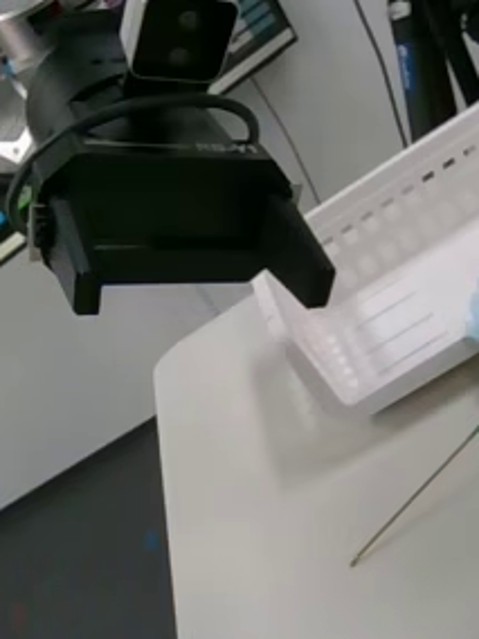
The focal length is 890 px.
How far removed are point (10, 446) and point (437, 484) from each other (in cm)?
229.5

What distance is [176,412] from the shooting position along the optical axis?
1.026m

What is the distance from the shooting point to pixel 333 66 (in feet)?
8.212

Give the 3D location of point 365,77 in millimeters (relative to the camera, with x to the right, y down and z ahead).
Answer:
(348, -660, 2524)

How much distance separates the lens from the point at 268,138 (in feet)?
8.400

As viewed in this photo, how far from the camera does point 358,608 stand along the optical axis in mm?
603

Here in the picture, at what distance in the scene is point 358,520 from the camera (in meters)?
0.683

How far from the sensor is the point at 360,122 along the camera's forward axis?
256.8cm

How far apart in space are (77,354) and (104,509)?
0.480 m

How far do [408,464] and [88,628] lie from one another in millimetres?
1593

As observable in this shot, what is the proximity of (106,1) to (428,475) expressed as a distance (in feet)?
5.646

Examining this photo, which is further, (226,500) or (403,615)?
(226,500)

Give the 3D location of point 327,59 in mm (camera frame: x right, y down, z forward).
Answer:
(239, -700, 2494)

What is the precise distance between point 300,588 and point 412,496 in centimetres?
11.2

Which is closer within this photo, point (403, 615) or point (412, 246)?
point (403, 615)

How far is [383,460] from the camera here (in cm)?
73.0

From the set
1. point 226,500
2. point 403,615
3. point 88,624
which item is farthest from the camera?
point 88,624

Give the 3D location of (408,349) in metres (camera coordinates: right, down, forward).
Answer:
(0.159, 0.030, 0.836)

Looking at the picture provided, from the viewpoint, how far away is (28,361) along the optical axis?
2.660 meters

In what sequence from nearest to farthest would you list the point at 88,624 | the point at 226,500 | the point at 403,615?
the point at 403,615
the point at 226,500
the point at 88,624

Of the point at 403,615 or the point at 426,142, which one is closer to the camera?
the point at 403,615

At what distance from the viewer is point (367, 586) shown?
618 millimetres

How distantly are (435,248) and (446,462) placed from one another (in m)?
0.346
